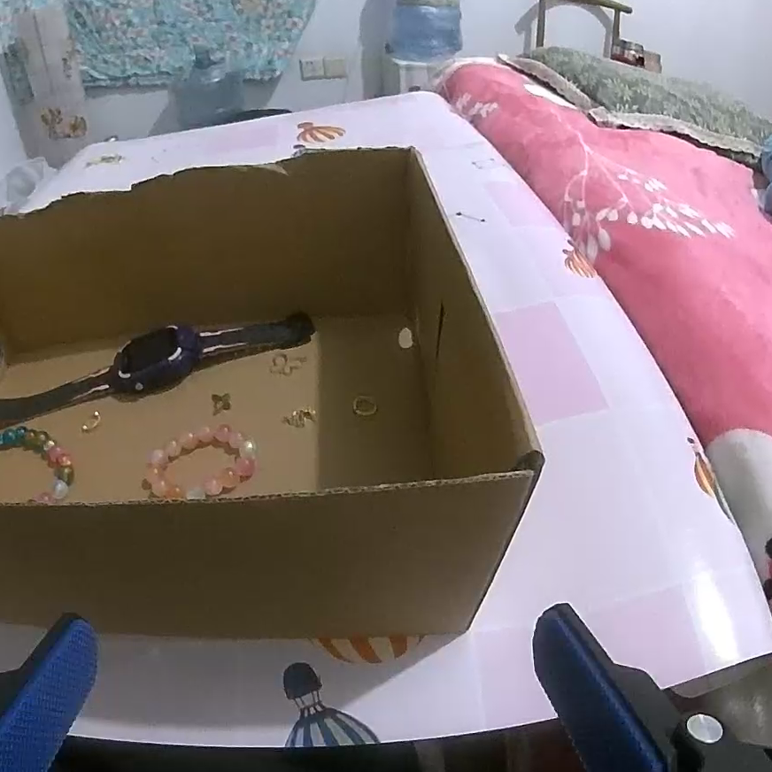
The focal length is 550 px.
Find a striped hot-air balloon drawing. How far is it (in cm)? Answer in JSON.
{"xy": [358, 650], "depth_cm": 21.2}
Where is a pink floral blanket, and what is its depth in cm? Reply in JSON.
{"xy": [757, 322], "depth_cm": 26.0}
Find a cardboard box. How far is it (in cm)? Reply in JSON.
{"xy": [378, 522], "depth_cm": 13.6}
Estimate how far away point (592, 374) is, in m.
0.277
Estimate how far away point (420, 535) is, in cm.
14.2
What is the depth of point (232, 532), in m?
0.140
